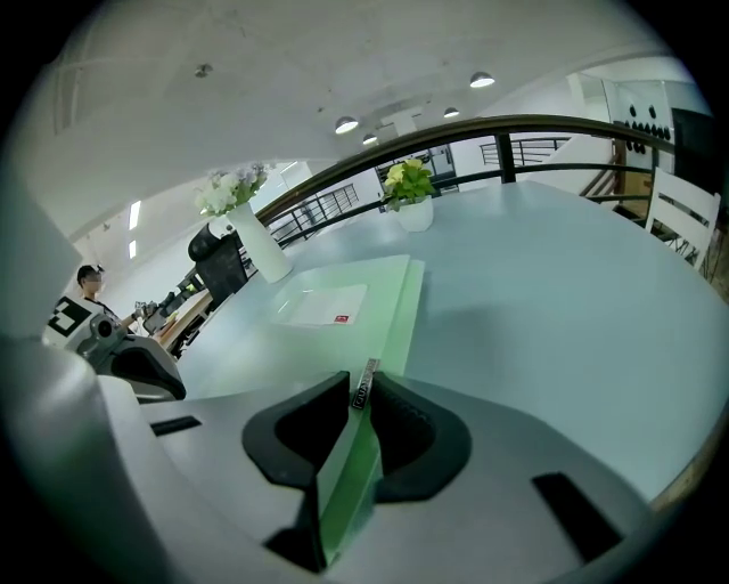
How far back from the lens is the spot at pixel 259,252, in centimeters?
44.4

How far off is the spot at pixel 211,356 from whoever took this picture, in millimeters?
285

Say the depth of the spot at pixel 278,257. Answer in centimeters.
47.5

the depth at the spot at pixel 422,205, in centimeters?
33.8

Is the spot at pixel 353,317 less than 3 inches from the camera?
No

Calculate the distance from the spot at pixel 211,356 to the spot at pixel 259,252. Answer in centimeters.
29.7

